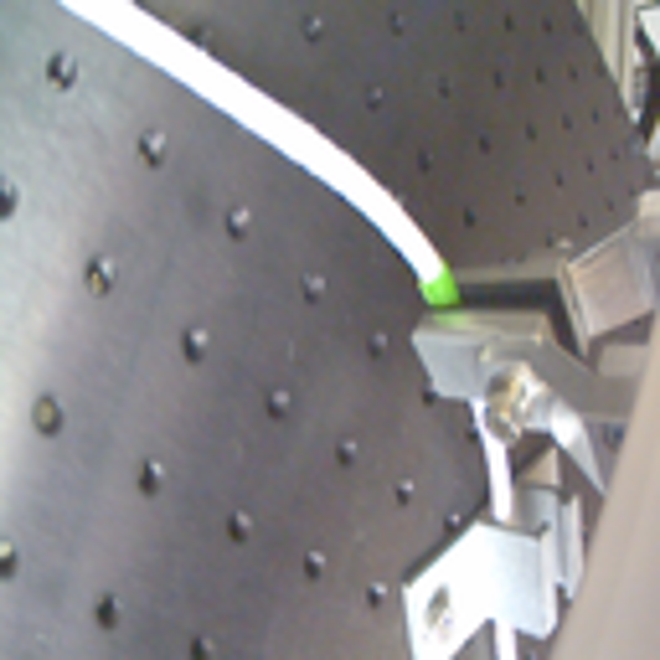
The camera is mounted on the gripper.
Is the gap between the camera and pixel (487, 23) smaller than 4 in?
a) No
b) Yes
a
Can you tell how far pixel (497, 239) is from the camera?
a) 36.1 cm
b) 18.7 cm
b
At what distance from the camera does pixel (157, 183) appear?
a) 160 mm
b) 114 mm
b
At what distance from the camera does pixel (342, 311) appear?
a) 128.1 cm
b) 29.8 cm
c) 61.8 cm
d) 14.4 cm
d
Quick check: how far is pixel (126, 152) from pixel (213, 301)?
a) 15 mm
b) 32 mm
b
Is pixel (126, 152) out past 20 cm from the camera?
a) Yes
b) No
b
